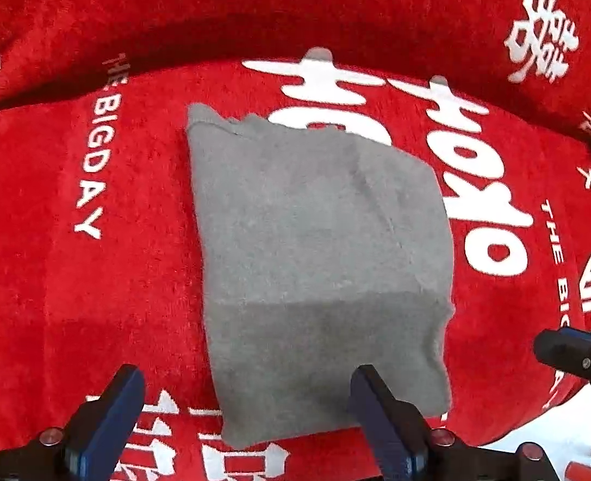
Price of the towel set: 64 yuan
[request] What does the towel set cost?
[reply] 64 yuan
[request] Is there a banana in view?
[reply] No, there isn't.
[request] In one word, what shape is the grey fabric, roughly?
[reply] Rectangular
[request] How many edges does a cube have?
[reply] 12 edges
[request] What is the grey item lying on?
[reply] A red cloth with white writing
[request] How far away from the viewer does the spot at pixel (169, 79) sit, in inches?
[reply] about 15.0 inches
